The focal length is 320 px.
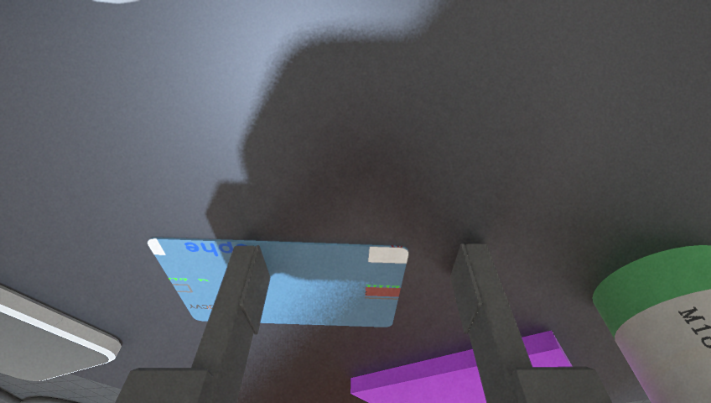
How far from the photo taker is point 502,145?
7.9cm

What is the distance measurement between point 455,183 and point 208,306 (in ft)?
0.358

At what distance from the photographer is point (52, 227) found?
102mm

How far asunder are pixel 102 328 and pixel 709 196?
9.10 inches

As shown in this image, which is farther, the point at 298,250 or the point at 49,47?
the point at 298,250

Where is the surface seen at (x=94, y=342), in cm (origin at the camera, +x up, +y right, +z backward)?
(-6.3, -11.8, -14.5)

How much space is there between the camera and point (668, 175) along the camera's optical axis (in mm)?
84

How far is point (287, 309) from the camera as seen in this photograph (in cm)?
13.2

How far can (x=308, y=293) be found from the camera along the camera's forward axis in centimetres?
12.4

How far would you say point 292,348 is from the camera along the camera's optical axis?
0.159m

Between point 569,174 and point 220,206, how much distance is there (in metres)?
0.097

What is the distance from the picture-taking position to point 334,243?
0.105m

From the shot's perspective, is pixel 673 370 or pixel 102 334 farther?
pixel 102 334

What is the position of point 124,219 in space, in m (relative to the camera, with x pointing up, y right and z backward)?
(-0.006, -0.071, -0.099)

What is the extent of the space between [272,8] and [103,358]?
0.175m

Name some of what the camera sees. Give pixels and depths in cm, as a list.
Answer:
- card [294, 279]: 11.7 cm
- tile [448, 376]: 15.9 cm

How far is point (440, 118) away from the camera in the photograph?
0.074m
